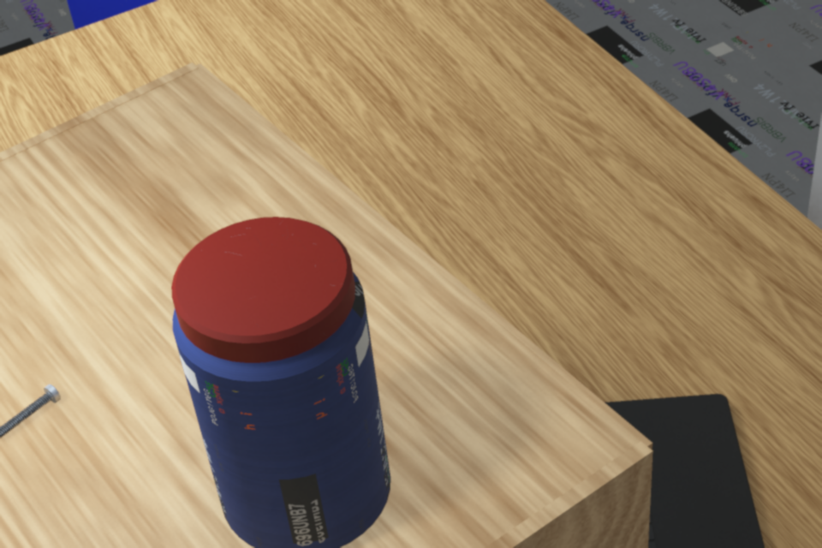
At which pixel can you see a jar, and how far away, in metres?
(283, 382), 0.563 metres

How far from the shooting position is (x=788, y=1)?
11.525 ft

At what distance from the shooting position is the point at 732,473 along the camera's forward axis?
1.387m

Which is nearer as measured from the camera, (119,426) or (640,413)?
(119,426)

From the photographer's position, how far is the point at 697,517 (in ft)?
4.439

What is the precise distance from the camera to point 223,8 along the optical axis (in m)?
2.070

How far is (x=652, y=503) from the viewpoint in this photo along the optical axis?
4.492ft

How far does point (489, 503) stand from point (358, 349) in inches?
4.73

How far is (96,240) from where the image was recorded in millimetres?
815

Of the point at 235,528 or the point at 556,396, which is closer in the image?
the point at 235,528

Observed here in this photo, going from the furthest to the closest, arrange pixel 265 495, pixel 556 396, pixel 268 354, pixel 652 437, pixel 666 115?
pixel 666 115
pixel 652 437
pixel 556 396
pixel 265 495
pixel 268 354

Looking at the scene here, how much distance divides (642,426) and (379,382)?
2.506ft

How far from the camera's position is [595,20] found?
351.9 centimetres

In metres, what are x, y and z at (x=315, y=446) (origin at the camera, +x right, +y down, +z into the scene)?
(-0.039, 0.070, 0.593)

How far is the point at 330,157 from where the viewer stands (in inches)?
71.07

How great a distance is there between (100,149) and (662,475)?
2.363 feet

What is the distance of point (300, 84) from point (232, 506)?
1.337 meters

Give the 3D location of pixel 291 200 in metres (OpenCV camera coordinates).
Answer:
(-0.067, -0.041, 0.826)
